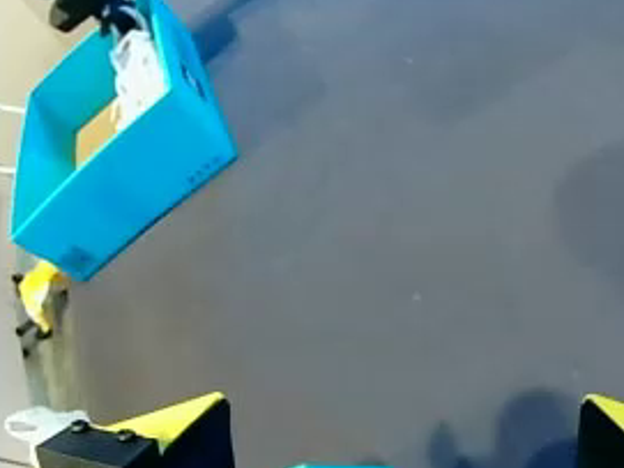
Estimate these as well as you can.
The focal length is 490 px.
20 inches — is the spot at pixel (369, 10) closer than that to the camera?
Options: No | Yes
No
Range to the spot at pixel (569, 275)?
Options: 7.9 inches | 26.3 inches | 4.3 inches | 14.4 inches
14.4 inches
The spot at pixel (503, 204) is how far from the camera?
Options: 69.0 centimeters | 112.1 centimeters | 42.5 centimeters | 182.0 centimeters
42.5 centimeters
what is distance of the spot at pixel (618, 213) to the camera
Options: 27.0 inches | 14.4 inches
14.4 inches
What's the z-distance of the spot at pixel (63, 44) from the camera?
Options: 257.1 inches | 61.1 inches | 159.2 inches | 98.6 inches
98.6 inches
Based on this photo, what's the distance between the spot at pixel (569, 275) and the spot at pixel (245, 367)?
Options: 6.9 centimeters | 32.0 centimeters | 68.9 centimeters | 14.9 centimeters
32.0 centimeters
